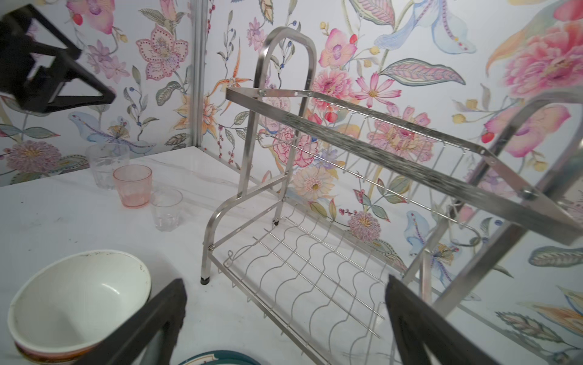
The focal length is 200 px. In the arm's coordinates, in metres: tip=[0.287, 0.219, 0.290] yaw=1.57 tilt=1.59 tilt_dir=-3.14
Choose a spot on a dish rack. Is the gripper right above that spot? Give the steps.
Dish rack: at (310, 274)
Spot straight below the gripper: below the picture
Offset right in the picture ≈ 0.130 m
Offset up in the picture ≈ 0.252 m
Picture right, in the arm's axes = (cos(yaw), sin(yaw)) = (cos(1.57), sin(1.57)) = (0.001, 1.000)
Picture up, in the arm's axes = (-sin(yaw), cos(yaw)) = (-1.000, 0.001)
Move = offset right · picture right + offset up · picture up = 0.130 · (0.001, 1.000) + 0.252 · (-1.000, 0.001) = (-0.252, 0.130) m
Goal = tip + move = (0.287, 0.219) + (-0.252, 0.130) = (0.035, 0.349) m
Length of the move = √((-0.252)² + 0.130²) = 0.284 m
Lined up (within 0.02 m)? 0.284 ≥ 0.02, so no
